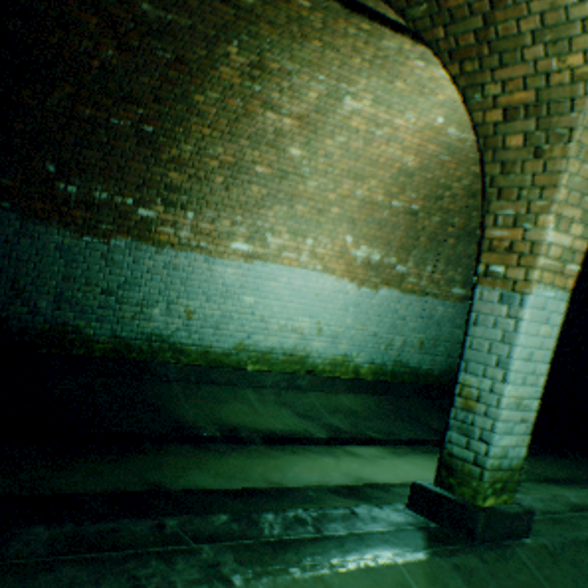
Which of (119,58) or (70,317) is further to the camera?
(70,317)

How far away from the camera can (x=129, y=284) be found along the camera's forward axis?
823 centimetres

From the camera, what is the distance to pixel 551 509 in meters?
6.20

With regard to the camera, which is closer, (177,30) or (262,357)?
(177,30)

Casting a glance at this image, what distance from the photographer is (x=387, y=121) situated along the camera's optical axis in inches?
370

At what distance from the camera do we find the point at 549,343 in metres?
5.12

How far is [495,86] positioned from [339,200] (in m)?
5.24

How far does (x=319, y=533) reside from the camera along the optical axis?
4.23 meters

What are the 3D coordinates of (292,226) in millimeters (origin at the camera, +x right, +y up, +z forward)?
(-115, 986, 9814)

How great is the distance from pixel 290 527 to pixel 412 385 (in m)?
8.13

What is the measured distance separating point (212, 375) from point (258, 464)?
2.23 metres

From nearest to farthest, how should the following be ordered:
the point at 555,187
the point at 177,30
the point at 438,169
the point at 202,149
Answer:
1. the point at 555,187
2. the point at 177,30
3. the point at 202,149
4. the point at 438,169

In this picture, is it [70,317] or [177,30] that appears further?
[70,317]

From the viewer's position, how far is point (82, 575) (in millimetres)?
2887

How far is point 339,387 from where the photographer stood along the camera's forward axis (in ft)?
35.7

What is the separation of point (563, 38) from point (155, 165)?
4.96 meters

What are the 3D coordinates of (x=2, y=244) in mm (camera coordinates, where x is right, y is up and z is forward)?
(-3470, 599, 7072)

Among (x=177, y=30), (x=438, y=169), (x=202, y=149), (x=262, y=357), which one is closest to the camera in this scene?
(x=177, y=30)

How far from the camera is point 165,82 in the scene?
755 cm

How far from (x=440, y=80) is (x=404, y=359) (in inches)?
209

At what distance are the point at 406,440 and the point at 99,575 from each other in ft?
24.8

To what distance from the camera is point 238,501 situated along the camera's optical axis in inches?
213

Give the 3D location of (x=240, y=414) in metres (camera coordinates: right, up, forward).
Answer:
(-0.79, -1.69, 8.75)
